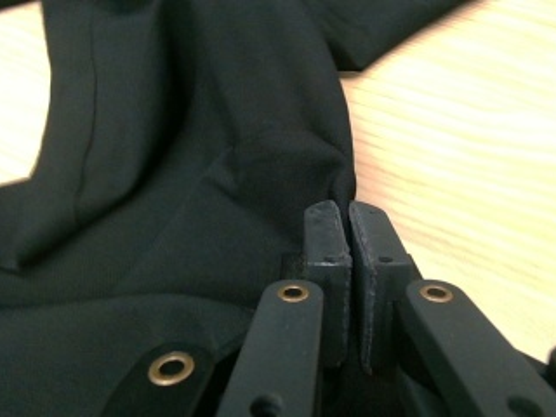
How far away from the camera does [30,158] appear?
0.202m

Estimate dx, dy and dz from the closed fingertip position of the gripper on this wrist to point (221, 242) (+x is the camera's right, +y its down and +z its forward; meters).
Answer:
(-0.040, 0.007, 0.039)

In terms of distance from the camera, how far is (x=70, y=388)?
4.84 inches

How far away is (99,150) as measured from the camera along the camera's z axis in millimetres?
192

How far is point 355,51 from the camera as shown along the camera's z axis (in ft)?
0.629

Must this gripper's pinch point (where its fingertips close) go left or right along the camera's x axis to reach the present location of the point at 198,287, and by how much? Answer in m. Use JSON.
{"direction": "left", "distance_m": 0.046}

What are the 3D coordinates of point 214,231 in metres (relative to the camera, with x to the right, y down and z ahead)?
(-0.025, 0.009, 0.155)

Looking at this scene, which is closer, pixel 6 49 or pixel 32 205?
pixel 32 205

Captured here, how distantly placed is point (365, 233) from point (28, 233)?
0.518 ft

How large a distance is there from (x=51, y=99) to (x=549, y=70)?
261mm

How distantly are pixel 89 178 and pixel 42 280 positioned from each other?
0.162ft

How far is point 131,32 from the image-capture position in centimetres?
22.5

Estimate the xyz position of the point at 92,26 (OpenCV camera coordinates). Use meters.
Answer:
(-0.113, -0.112, 0.240)

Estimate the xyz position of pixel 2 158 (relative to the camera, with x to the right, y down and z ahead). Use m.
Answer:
(-0.141, -0.026, 0.206)

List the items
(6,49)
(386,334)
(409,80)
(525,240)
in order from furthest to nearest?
1. (6,49)
2. (409,80)
3. (525,240)
4. (386,334)

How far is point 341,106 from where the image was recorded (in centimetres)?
16.7

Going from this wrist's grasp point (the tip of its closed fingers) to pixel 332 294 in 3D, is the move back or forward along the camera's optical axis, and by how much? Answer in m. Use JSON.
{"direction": "back", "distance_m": 0.032}

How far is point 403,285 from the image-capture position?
0.248 feet

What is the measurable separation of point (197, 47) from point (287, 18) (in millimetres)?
51

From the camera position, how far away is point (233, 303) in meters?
0.133

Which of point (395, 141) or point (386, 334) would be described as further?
point (395, 141)

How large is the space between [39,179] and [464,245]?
0.640ft

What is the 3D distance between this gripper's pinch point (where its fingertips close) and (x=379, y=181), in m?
0.055

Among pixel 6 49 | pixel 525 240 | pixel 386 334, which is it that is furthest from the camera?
pixel 6 49

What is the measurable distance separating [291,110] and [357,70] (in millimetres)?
46

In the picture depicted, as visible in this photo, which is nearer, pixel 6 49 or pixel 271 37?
pixel 271 37

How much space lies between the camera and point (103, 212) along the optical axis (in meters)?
0.179
